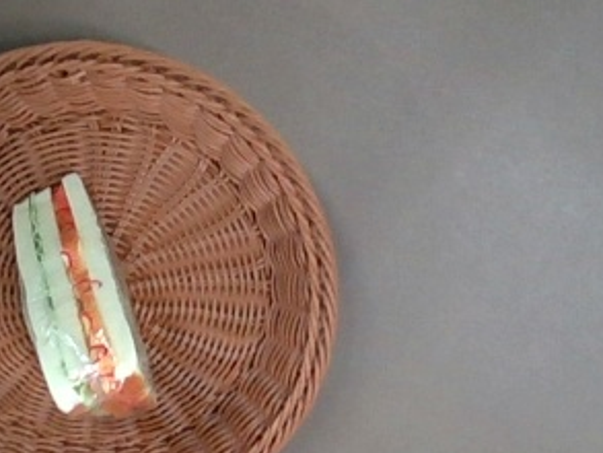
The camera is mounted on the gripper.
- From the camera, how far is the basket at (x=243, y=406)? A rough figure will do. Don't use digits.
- Fifty centimetres
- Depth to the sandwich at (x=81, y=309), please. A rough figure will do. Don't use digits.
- Forty-one centimetres
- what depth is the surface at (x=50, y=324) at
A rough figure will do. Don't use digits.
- Forty-one centimetres
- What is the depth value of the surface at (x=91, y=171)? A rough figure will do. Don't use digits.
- Forty-eight centimetres
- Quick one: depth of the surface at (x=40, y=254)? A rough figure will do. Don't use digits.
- Forty-four centimetres
